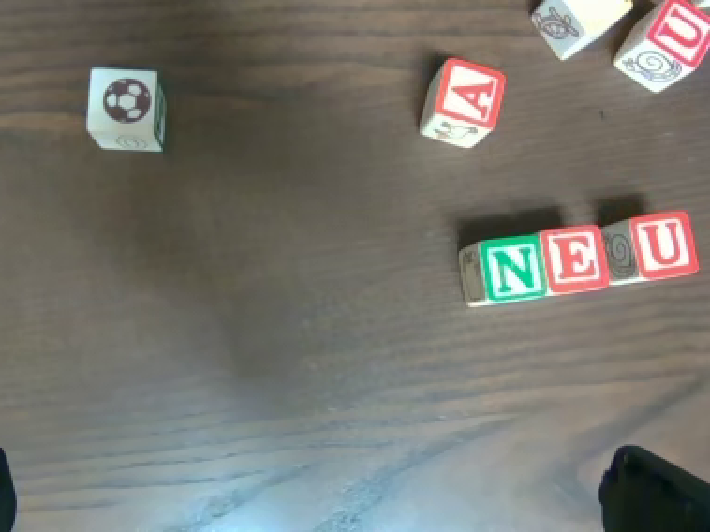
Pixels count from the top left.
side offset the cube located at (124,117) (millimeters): left by 79
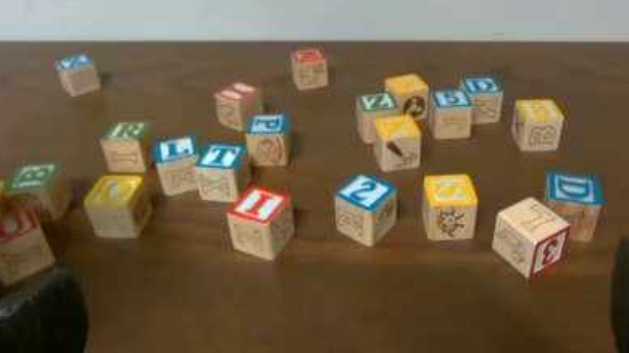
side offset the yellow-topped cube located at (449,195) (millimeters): right by 63
